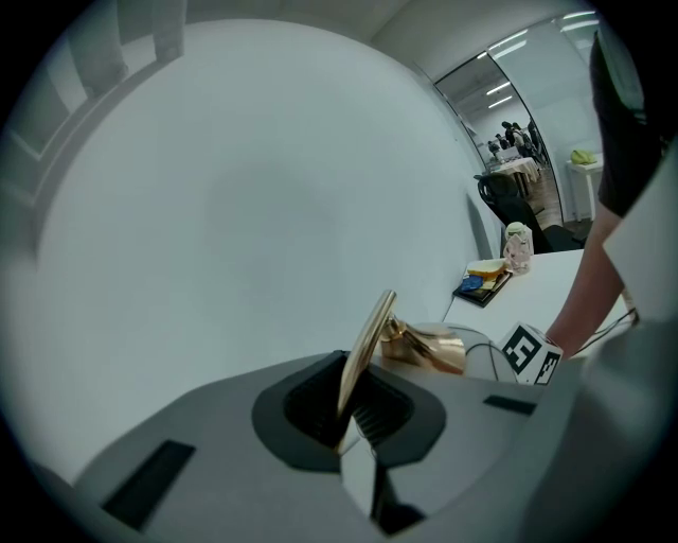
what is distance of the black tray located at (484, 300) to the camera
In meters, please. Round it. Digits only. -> 0.43
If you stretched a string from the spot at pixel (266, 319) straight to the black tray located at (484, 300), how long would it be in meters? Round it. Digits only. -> 0.64
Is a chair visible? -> Yes, a black chair is visible on the right.
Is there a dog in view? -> No, there's no dog.
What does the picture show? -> A fisheye view from a gripper shows a shiny gold-coloured object at its jaws, a plain white wall, and a white table with a person's arm on the right.
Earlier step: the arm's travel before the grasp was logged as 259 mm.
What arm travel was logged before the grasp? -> The logged arm travel was 259 mm.
